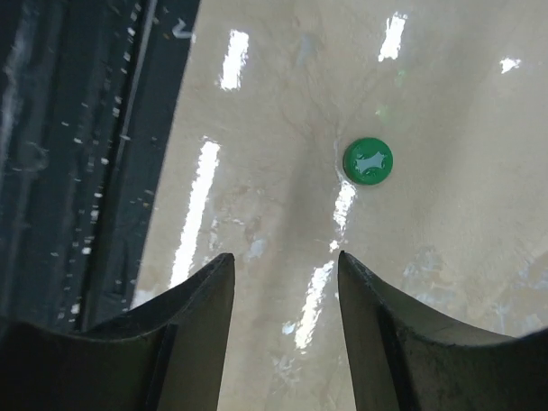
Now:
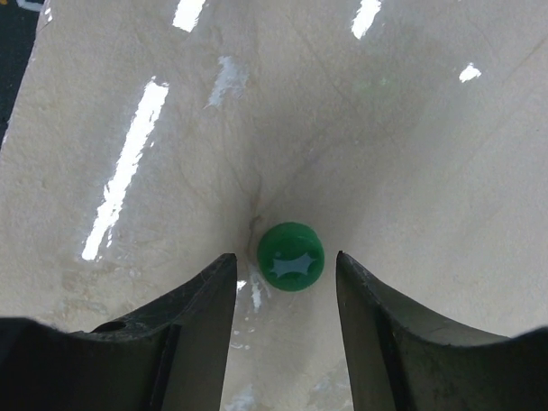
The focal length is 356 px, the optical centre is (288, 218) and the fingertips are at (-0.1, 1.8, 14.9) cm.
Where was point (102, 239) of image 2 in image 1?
[237, 170]
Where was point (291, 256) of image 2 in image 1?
[368, 155]
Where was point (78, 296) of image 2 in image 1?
[225, 213]
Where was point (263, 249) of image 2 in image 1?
[347, 158]
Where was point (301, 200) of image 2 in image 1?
[368, 121]
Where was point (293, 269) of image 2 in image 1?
[372, 165]
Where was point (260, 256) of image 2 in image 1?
[345, 163]
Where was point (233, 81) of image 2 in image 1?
[310, 48]
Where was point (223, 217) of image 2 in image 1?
[315, 142]
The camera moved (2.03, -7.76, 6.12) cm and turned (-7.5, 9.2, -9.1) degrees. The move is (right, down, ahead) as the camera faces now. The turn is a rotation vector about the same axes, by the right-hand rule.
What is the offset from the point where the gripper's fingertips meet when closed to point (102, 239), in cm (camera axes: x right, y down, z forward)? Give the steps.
Same point in image 1: (237, 170)
Lens distortion: small
With the camera's turn undone = (237, 170) rotated by (7.5, -9.2, 9.1) degrees = (187, 106)
Disparity in y = 106 − 239 = -133 px
Pixels from centre = 106 − 218 = -112 px
Depth = (focal length × move down − pixels from centre × move ahead) / disparity = (356 × (-7.76) − (-112) × 6.12) / (-133) = (-2762.56 − (-685.44)) / (-133) = -2077.12 / (-133) = 15.6 cm
Right of the camera = (x − centre x) × depth / focal length = (102 − 288) × 15.6 / 356 = -8.2 cm
Down from the camera = (y − centre y) × depth / focal length = (239 − 218) × 15.6 / 356 = 0.9 cm
From the fingertips = (right, down, depth) − fingertips = (-8.2, 0.9, 15.6) − (-0.1, 1.8, 14.9) = (-8.1, -0.9, 0.7) cm
Would the fingertips close on that exact spot? no
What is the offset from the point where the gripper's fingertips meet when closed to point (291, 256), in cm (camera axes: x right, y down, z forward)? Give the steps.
Same point in image 1: (368, 155)
Lens distortion: small
With the camera's turn undone = (368, 155) rotated by (7.5, -9.2, 9.1) degrees = (324, 117)
Disparity in y = 117 − 256 = -139 px
Pixels from centre = 117 − 218 = -101 px
Depth = (focal length × move down − pixels from centre × move ahead) / disparity = (356 × (-7.76) − (-101) × 6.12) / (-139) = (-2762.56 − (-618.12)) / (-139) = -2144.44 / (-139) = 15.4 cm
Right of the camera = (x − centre x) × depth / focal length = (291 − 288) × 15.4 / 356 = 0.1 cm
Down from the camera = (y − centre y) × depth / focal length = (256 − 218) × 15.4 / 356 = 1.6 cm
From the fingertips = (right, down, depth) − fingertips = (0.1, 1.6, 15.4) − (-0.1, 1.8, 14.9) = (0.2, -0.2, 0.5) cm
Would the fingertips close on that exact spot? yes
